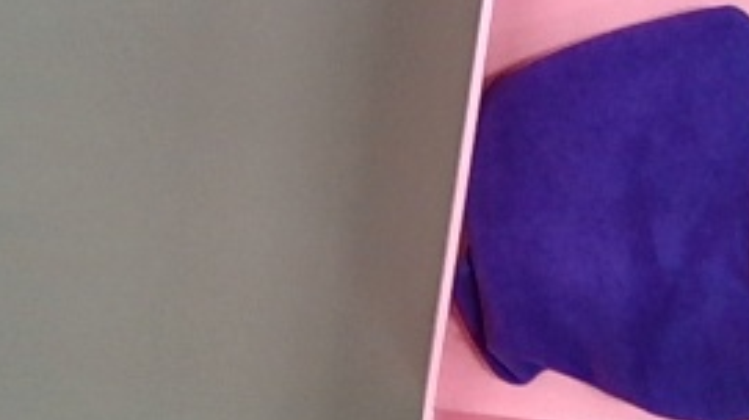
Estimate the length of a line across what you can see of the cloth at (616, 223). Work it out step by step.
Actual span: about 20.8 cm
Endpoints: (590, 38), (644, 410)
Span in the image = sqrt((644 - 590)^2 + (410 - 38)^2) = 376 px
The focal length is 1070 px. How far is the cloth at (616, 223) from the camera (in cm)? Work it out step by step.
Distance from the camera = focal length * actual span / span in the image = 1070 * 20.8 / 376 = 59.2 cm
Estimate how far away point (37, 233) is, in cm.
60.8
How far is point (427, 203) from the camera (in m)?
0.605
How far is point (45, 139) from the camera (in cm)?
59.5
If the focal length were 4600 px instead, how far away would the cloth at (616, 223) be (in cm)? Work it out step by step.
Distance from the camera = focal length * actual span / span in the image = 4600 * 20.8 / 376 = 254.5 cm
